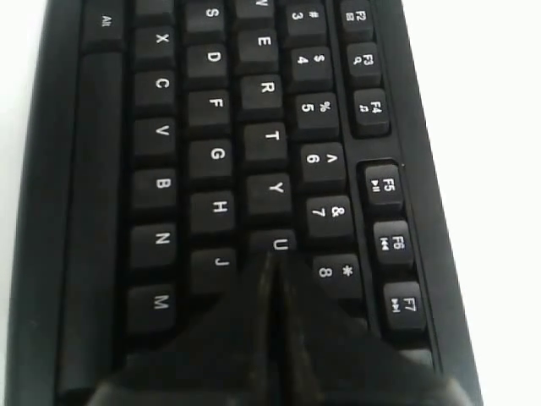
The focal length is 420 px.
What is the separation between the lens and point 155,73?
149 mm

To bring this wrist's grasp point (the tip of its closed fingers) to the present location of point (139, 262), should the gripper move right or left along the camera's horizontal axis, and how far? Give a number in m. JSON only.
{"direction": "left", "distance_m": 0.042}

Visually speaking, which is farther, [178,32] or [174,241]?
[178,32]

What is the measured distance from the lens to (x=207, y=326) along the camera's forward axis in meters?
0.075

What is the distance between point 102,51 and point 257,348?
130 millimetres

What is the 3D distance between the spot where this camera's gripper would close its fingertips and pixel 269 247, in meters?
0.017

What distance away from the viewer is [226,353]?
6.4 cm

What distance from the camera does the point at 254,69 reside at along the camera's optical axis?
0.150m

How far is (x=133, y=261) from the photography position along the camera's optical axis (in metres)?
0.128

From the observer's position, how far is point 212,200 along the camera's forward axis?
134 mm

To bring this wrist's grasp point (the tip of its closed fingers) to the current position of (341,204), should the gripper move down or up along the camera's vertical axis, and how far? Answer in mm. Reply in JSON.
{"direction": "up", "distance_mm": 28}

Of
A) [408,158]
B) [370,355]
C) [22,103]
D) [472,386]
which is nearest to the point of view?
[370,355]

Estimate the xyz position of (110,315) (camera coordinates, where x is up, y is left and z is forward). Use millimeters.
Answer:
(-38, 47, 124)

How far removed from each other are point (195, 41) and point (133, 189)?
59 mm

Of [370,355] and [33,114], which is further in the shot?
[33,114]

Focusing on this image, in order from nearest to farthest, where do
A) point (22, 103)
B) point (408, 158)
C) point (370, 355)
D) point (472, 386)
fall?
point (370, 355), point (472, 386), point (408, 158), point (22, 103)

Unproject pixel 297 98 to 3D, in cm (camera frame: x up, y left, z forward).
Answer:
(3.0, -0.9, 14.4)

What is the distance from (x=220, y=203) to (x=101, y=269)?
0.135ft

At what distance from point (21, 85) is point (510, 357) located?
208mm

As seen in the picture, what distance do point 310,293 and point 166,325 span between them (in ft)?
0.175

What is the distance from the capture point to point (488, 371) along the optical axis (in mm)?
140

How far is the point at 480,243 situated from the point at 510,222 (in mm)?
16

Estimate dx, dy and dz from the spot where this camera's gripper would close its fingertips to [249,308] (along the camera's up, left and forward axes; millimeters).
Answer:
(9, 6, -38)

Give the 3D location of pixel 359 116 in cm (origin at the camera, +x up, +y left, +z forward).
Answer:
(2.4, -3.0, 14.2)

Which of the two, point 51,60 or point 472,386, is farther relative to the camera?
point 51,60

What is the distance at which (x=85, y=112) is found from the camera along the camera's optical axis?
0.146 m

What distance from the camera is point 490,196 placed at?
6.24 inches
